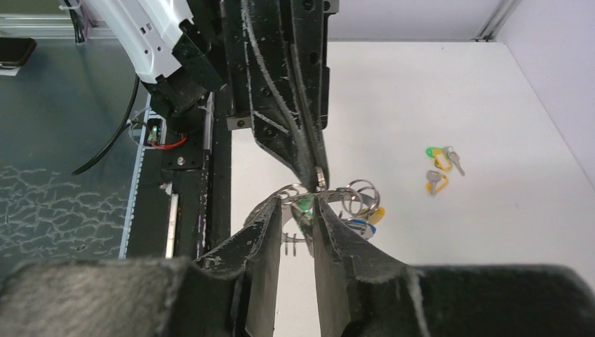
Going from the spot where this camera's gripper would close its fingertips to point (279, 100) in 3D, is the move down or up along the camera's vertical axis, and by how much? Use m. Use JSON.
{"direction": "up", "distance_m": 0.058}

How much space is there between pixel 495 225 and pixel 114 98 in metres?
0.765

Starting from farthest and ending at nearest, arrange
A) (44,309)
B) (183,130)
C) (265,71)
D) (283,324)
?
(183,130)
(283,324)
(265,71)
(44,309)

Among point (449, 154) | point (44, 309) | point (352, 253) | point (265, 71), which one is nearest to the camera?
point (44, 309)

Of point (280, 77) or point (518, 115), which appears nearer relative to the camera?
point (280, 77)

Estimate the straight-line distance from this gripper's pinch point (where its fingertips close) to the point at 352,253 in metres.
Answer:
0.069

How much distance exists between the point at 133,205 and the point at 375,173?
1.401 ft

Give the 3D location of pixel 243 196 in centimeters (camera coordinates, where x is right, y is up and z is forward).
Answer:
(-9.8, -4.9, 52.8)

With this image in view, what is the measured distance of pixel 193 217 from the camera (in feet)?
1.642

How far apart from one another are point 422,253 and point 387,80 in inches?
15.32

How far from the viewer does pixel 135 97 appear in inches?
23.19

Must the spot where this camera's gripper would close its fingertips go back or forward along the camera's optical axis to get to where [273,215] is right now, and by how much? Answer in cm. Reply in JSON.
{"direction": "back", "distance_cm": 2.9}

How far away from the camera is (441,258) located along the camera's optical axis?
49.9 centimetres

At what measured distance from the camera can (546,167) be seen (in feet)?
1.976

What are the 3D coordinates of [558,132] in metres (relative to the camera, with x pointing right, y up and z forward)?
(0.563, 0.079, 0.649)

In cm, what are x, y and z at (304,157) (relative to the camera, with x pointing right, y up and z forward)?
(0.3, 0.6, 17.1)

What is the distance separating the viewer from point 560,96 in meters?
0.643

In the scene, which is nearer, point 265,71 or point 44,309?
point 44,309

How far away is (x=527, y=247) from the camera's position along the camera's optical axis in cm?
51.8

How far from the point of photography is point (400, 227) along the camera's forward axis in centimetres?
52.1

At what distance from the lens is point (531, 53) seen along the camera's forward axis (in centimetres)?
70.7

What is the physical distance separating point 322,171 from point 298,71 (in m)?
0.064

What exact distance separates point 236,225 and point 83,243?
9.27 inches

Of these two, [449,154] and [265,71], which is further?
[449,154]

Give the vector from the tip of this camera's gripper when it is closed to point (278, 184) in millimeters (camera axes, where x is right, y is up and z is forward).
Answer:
(-36, -12, 392)

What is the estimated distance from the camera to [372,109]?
64.2 centimetres

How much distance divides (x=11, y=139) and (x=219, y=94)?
1.244 ft
